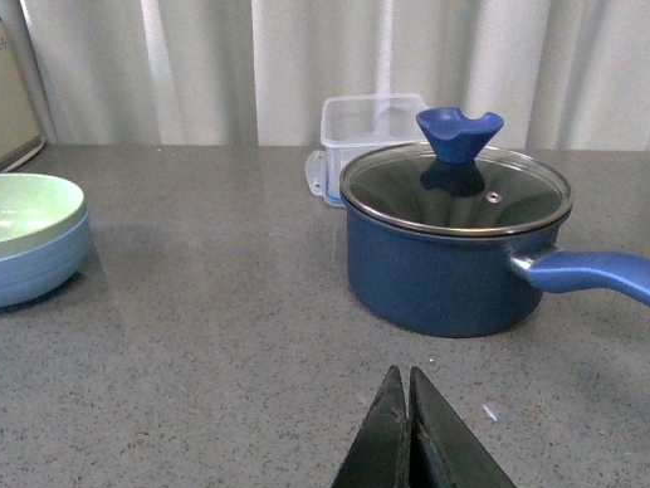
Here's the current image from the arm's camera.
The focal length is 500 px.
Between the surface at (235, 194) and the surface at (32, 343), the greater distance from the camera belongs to the surface at (235, 194).
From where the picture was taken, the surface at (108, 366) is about 334 millimetres away.
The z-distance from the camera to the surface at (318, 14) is 670 millimetres.
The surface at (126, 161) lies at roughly 701 millimetres from the camera.
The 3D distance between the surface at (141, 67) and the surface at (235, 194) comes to 274 millimetres.
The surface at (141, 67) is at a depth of 718 millimetres.
